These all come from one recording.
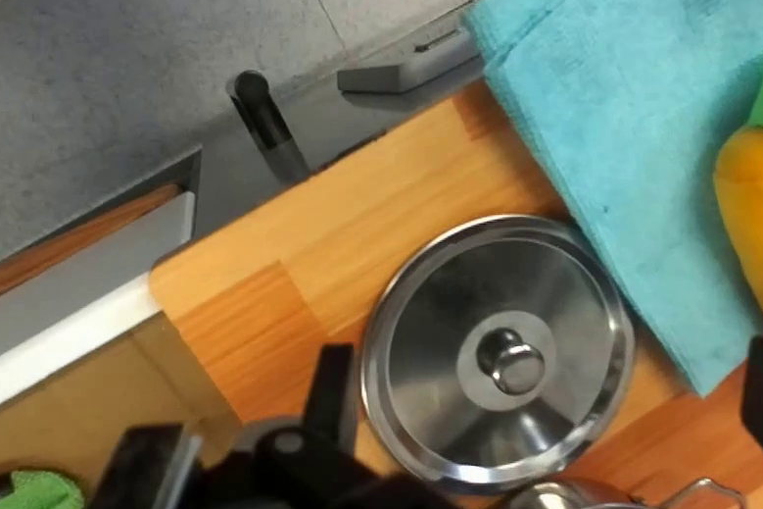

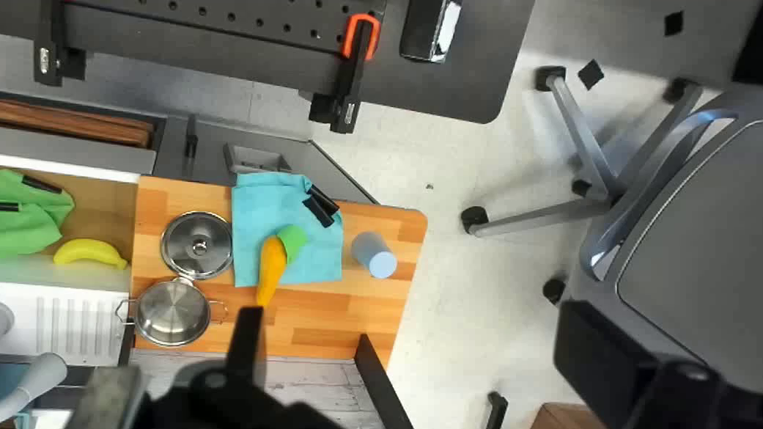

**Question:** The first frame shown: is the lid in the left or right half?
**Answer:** right

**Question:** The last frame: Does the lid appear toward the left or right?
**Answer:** left

